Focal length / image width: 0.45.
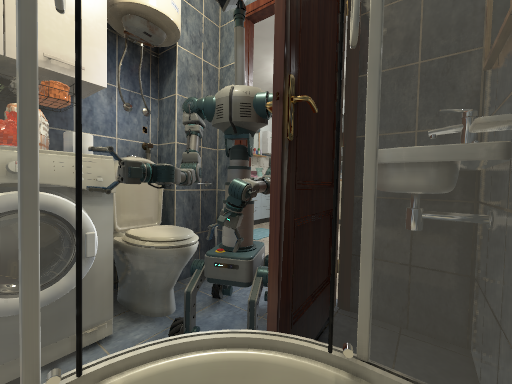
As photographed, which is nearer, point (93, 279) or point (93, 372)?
point (93, 372)

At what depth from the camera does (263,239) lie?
3.10 meters

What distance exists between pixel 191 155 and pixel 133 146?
2.578 ft

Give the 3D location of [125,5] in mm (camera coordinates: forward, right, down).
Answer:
(1268, -703, -1004)

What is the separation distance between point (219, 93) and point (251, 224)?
650mm

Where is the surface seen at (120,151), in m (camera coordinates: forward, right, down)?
(1.581, -0.910, -0.272)

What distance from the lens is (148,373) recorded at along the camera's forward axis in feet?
1.93

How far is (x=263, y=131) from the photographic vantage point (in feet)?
16.29

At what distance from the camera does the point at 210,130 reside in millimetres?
1922

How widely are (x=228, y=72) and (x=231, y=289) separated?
5.371ft

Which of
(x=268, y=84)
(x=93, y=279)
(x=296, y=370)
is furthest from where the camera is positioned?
(x=268, y=84)

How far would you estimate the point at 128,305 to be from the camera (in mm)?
1343

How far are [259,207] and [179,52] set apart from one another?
2870mm

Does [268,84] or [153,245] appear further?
[268,84]

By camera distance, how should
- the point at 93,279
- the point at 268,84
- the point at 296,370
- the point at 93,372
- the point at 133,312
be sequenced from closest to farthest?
the point at 93,372 → the point at 296,370 → the point at 93,279 → the point at 133,312 → the point at 268,84

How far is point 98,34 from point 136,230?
101.6 cm

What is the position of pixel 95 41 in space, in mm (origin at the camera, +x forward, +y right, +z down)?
(1165, -794, -744)

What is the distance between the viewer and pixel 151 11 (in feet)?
4.29

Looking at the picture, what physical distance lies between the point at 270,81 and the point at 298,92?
357.8 centimetres

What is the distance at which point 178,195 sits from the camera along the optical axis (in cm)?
169.9

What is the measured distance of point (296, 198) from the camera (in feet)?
2.85

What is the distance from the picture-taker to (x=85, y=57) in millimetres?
1134

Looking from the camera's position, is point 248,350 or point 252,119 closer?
point 248,350
